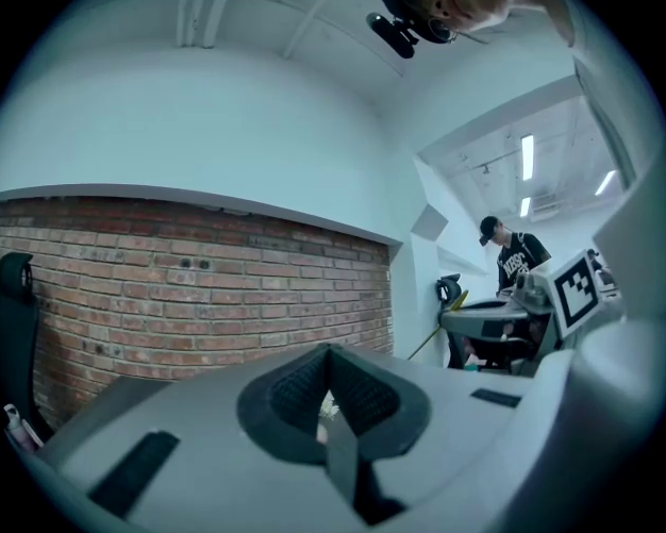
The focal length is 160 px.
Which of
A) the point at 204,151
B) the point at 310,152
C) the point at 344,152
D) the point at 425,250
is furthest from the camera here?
the point at 425,250

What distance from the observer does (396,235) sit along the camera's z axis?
0.972 m

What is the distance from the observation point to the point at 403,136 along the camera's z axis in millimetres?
1068

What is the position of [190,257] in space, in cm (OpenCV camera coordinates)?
(-52.1, -3.1, 47.5)

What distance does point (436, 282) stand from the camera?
104.9 centimetres

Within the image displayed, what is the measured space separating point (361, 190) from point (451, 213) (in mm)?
1772

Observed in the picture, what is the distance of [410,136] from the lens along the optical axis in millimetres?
1024

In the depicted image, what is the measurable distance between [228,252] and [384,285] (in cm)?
89.9

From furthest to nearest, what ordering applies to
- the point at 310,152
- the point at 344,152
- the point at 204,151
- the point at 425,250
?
the point at 425,250
the point at 344,152
the point at 310,152
the point at 204,151

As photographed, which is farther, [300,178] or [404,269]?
[404,269]

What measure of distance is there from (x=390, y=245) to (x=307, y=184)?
26.29 inches

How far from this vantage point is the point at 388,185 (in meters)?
1.054

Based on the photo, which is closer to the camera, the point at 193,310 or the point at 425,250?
the point at 193,310

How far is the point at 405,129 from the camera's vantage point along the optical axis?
3.440 feet

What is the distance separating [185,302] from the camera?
442mm

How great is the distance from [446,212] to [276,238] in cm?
120.9

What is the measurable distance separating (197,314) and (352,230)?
0.775 metres

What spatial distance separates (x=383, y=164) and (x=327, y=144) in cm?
52.2

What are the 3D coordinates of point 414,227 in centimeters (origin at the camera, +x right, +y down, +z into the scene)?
(52.3, -25.3, 95.8)

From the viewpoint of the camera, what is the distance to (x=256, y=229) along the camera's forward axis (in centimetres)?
63.4

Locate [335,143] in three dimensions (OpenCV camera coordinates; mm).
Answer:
(19, -739, 823)

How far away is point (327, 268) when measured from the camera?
2.626 feet
